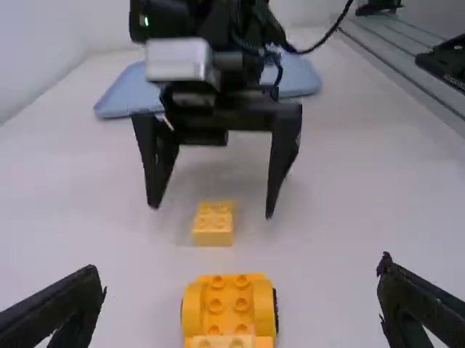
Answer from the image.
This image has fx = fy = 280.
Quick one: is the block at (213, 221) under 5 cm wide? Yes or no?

Yes

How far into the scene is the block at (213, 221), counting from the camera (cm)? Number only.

24

